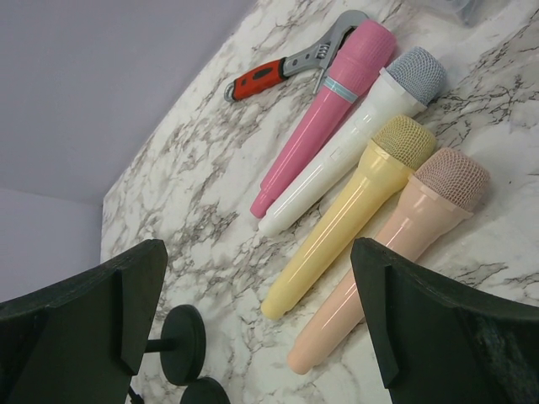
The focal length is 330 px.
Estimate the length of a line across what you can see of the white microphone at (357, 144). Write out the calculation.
True span ≈ 19.0 cm
Opposite edges: (298, 218), (430, 55)
Span in pixels = √((430 − 298)² + (218 − 55)²) = 210 px
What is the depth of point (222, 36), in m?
0.58
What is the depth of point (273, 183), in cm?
37.0
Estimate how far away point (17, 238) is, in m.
0.78
